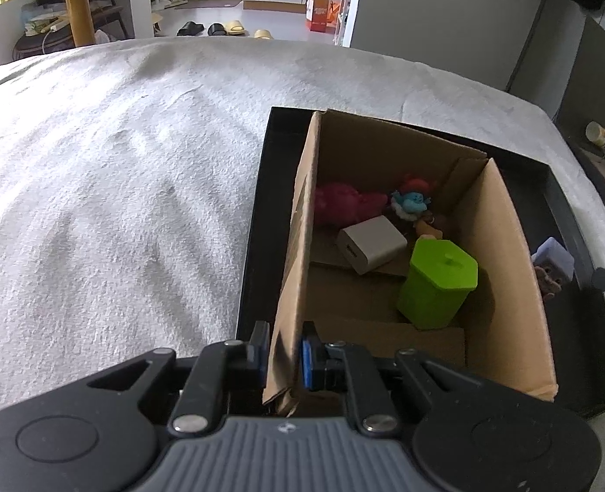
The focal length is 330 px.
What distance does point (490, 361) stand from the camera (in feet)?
0.630

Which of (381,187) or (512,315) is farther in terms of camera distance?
(381,187)

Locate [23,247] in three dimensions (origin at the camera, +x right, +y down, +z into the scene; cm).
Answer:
(-29.8, 0.1, 25.1)

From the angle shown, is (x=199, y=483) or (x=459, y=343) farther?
(x=459, y=343)

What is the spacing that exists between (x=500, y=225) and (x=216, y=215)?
0.809ft

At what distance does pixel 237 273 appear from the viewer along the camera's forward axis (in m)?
0.265

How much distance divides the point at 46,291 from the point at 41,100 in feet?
1.567

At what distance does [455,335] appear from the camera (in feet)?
0.783

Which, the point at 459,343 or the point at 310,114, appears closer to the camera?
the point at 459,343

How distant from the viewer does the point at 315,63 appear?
1.804 feet

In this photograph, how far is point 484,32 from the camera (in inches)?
47.99

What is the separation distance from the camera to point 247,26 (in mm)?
1944

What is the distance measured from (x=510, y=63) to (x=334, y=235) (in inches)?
73.26

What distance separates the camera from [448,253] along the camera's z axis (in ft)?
0.744

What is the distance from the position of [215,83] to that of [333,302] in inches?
16.53

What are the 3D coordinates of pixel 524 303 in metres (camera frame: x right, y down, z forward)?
(0.145, 0.036, 0.172)

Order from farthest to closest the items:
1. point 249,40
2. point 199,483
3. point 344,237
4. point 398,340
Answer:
point 249,40, point 344,237, point 398,340, point 199,483

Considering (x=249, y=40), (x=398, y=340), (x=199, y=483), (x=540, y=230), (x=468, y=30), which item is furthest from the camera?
(x=468, y=30)

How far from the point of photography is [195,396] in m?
0.067

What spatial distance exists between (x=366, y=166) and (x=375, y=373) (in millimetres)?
213

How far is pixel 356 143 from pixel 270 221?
0.334 ft

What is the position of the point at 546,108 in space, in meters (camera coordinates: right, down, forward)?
(1.217, -0.679, 1.152)

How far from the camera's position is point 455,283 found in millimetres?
209
